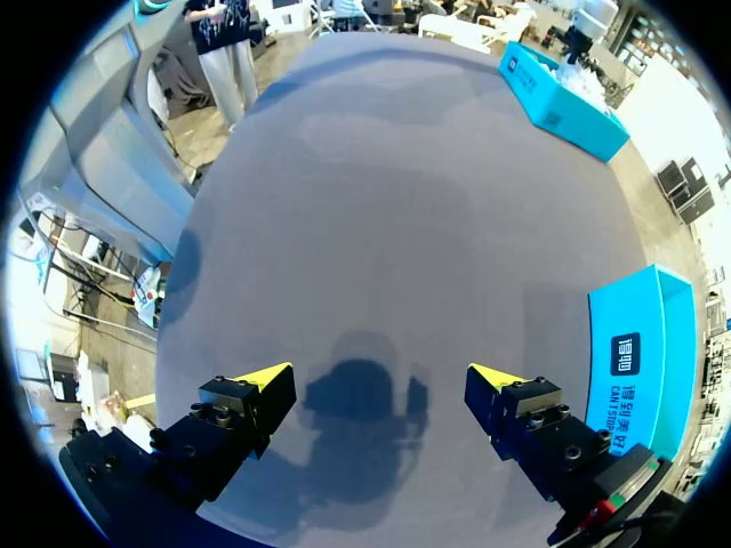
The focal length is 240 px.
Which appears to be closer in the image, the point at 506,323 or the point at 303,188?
the point at 506,323

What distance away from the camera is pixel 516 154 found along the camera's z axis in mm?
350

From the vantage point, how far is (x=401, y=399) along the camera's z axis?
0.760 feet

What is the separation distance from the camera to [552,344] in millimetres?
253

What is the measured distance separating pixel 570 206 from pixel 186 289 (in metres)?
0.636

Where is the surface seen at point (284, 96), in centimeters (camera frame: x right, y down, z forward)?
(-20.9, -39.9, 37.5)

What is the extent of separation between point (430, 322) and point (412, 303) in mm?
29

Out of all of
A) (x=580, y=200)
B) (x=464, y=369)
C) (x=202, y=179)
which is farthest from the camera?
(x=202, y=179)

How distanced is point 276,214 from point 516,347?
13.68 inches

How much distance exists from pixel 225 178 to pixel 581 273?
59.3 centimetres

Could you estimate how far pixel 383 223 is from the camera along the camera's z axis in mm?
289

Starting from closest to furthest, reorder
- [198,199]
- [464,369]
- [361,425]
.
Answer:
1. [361,425]
2. [464,369]
3. [198,199]

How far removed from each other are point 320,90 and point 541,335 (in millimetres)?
596

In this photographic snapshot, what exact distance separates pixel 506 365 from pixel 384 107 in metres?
0.462

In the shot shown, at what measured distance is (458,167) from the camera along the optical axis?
1.068 ft

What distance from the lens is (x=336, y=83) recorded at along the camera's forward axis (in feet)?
1.285

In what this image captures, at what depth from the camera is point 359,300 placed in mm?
260

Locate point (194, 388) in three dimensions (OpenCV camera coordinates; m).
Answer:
(-0.237, 0.137, 0.213)

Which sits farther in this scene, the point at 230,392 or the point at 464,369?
the point at 464,369

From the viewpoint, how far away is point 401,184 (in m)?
0.308

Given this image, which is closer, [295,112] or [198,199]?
[198,199]

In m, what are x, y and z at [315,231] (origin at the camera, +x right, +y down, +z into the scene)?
(-0.080, -0.060, 0.282)

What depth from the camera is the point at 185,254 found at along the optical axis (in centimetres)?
26.3
